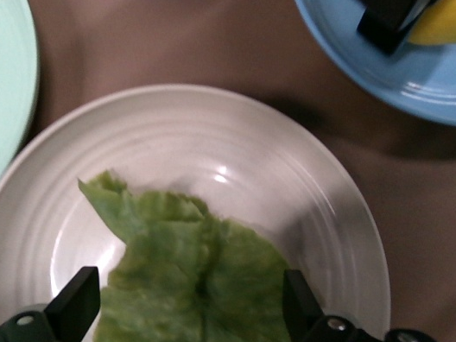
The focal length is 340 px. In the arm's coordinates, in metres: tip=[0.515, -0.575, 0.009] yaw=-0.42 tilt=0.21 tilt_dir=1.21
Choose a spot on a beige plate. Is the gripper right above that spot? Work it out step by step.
Beige plate: pixel (313, 200)
Going straight down, the gripper lands at: (191, 287)
Gap right in the image: about 0.061 m
Gap up in the image: about 0.042 m
Image right, in the arm's axes = (cos(yaw), sin(yaw)) = (cos(-0.42), sin(-0.42)) = (0.913, -0.408)
Image up, in the arm's axes = (-sin(yaw), cos(yaw)) = (0.408, 0.913)
Move = gap right * image right + gap up * image up = 0.061 * (0.913, -0.408) + 0.042 * (0.408, 0.913) = (0.073, 0.013) m
Goal = tip + move = (0.515, -0.575) + (0.073, 0.013) = (0.588, -0.562) m
Distance to move = sqrt(0.073^2 + 0.013^2) = 0.074 m
Lined up (within 0.02 m)? 0.074 >= 0.02, so no
